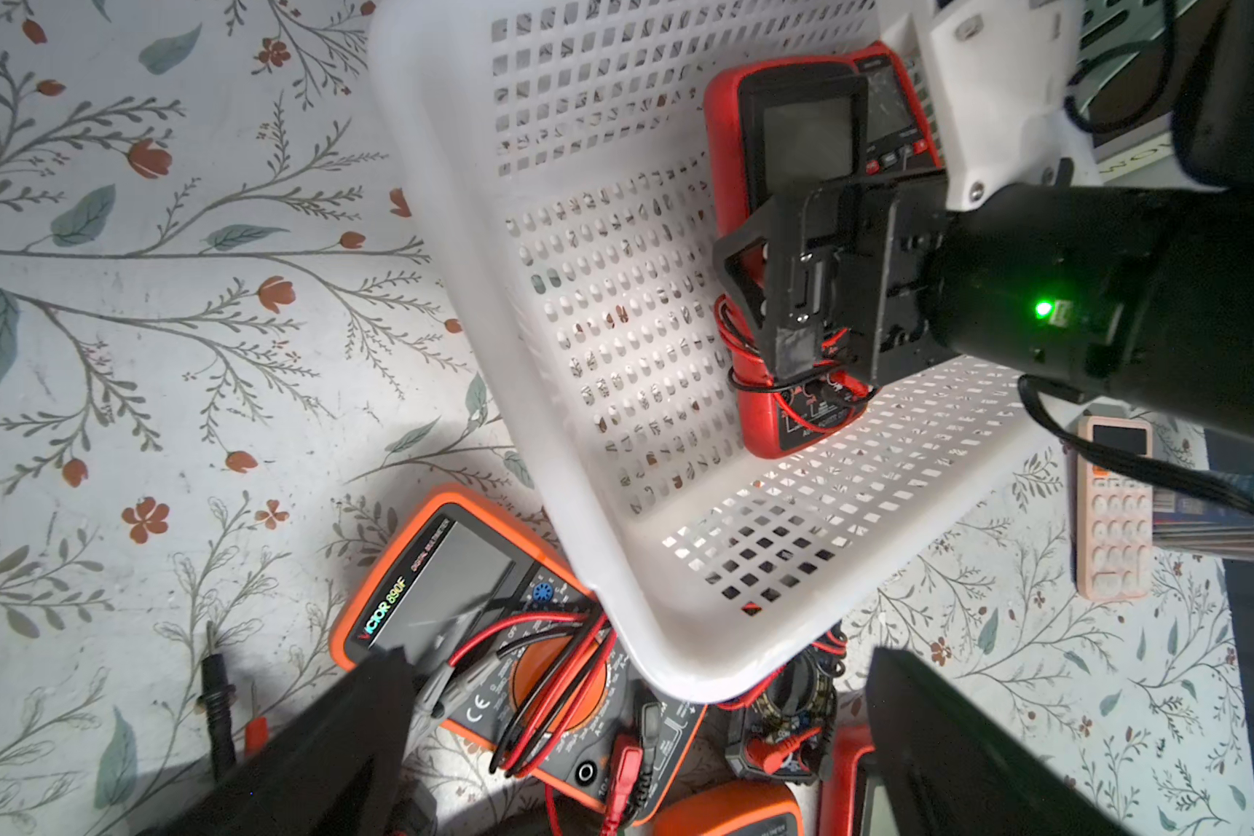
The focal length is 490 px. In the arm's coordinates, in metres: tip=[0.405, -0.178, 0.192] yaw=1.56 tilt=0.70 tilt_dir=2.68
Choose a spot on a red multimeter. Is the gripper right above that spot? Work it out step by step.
Red multimeter: at (805, 118)
Spot straight below the gripper: (532, 565)
Offset right in the image: about 0.098 m
Offset up in the image: about 0.176 m
Image right, in the arm's axes = (cos(yaw), sin(yaw)) = (cos(1.56), sin(1.56)) = (0.011, 1.000)
Image up, in the arm's axes = (-sin(yaw), cos(yaw)) = (-1.000, 0.011)
Move = offset right * image right + offset up * image up = 0.098 * (0.011, 1.000) + 0.176 * (-1.000, 0.011) = (-0.175, 0.100) m
Target = tip + move = (0.405, -0.178) + (-0.175, 0.100) = (0.230, -0.078) m
Distance to move = sqrt((-0.175)^2 + 0.100^2) = 0.202 m
Lined up (within 0.02 m)? 0.202 >= 0.02, so no
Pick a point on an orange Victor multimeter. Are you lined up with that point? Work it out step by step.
Orange Victor multimeter: at (465, 570)
Spot straight below the gripper: (532, 565)
Offset right in the image: about -0.028 m
Offset up in the image: about 0.000 m
Image right, in the arm's axes = (cos(yaw), sin(yaw)) = (cos(1.56), sin(1.56)) = (0.011, 1.000)
Image up, in the arm's axes = (-sin(yaw), cos(yaw)) = (-1.000, 0.011)
Move = offset right * image right + offset up * image up = -0.028 * (0.011, 1.000) + 0.000 * (-1.000, 0.011) = (0.000, -0.028) m
Target = tip + move = (0.405, -0.178) + (0.000, -0.028) = (0.405, -0.206) m
Distance to move = sqrt(0.000^2 + (-0.028)^2) = 0.028 m
Lined up (within 0.02 m)? 0.028 >= 0.02, so no
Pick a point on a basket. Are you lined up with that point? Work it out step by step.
Basket: at (542, 69)
Spot straight below the gripper: (532, 565)
Offset right in the image: about -0.007 m (as if seen from straight overhead; perspective puts the point's pixel right of the landing spot)
Offset up in the image: about 0.195 m
Image right, in the arm's axes = (cos(yaw), sin(yaw)) = (cos(1.56), sin(1.56)) = (0.011, 1.000)
Image up, in the arm's axes = (-sin(yaw), cos(yaw)) = (-1.000, 0.011)
Move = offset right * image right + offset up * image up = -0.007 * (0.011, 1.000) + 0.195 * (-1.000, 0.011) = (-0.195, -0.005) m
Target = tip + move = (0.405, -0.178) + (-0.195, -0.005) = (0.210, -0.183) m
Distance to move = sqrt((-0.195)^2 + (-0.005)^2) = 0.195 m
Lined up (within 0.02 m)? 0.195 >= 0.02, so no
